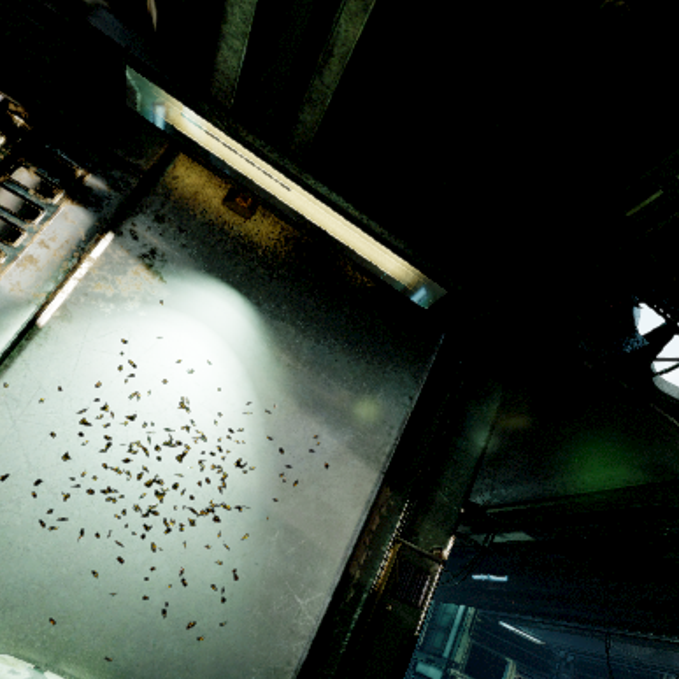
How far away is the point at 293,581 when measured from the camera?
2.40m

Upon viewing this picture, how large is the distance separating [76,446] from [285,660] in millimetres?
1217

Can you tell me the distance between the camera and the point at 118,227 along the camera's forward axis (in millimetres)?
2714

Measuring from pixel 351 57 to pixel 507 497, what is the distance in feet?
17.7

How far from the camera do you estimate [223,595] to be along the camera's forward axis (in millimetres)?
2291

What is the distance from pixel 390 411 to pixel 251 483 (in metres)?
0.78

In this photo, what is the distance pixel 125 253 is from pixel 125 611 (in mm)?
1495

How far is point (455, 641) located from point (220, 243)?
1387cm

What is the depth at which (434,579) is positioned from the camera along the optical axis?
260 centimetres

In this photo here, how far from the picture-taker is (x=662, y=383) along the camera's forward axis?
12.9ft

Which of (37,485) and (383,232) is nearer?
(37,485)

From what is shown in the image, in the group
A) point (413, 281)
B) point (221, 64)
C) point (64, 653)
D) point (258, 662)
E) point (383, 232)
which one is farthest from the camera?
point (413, 281)

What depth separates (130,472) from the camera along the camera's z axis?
2258 mm

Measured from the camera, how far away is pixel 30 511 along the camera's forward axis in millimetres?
2207

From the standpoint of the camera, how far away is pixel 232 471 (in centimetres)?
249

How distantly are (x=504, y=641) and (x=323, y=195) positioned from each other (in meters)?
14.9

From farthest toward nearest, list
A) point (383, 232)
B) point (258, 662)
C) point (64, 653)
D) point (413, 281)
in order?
point (413, 281) > point (383, 232) > point (258, 662) > point (64, 653)

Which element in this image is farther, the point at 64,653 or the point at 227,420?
the point at 227,420

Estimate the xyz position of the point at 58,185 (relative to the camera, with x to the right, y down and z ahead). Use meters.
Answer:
(-1.15, -0.62, 2.70)

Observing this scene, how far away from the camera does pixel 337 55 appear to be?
218 centimetres

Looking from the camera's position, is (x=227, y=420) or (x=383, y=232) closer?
(x=227, y=420)

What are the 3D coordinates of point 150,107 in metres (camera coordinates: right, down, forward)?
(-0.81, -0.99, 2.83)

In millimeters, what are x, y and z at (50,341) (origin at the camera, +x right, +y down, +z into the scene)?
(-1130, 33, 2451)
